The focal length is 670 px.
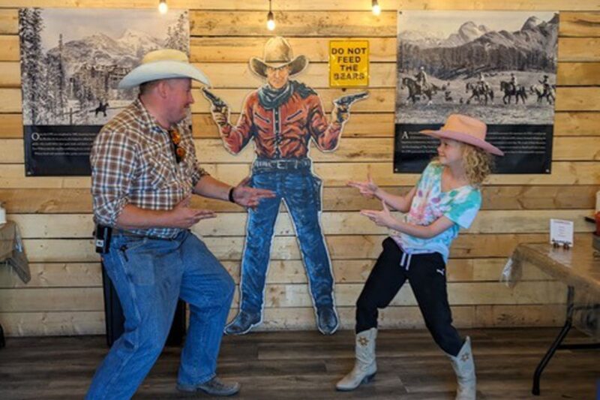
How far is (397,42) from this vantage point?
3750 mm

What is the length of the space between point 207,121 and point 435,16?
4.62ft

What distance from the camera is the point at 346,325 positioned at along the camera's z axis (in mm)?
3967

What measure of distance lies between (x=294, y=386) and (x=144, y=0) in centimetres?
219

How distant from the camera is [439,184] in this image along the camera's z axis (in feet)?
9.39

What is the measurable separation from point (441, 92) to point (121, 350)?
2.27m

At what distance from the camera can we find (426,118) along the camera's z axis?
3.81 meters

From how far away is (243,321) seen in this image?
391 centimetres

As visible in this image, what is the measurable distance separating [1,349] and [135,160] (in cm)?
181

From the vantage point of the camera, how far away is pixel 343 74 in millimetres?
3754

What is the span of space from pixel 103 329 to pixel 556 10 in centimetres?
319

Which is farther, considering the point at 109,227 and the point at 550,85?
the point at 550,85

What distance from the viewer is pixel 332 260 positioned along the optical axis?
3.91 metres

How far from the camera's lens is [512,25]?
149 inches

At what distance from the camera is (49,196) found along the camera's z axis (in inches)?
149

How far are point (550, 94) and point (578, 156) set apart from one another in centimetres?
41

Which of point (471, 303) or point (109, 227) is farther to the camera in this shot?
point (471, 303)

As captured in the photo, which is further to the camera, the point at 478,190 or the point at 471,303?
the point at 471,303

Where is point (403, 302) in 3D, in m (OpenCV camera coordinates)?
(0.62, 0.61, 3.98)

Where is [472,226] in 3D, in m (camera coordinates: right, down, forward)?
(1.02, 0.15, 3.94)

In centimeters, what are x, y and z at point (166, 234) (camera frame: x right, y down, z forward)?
(-54, 14, 273)
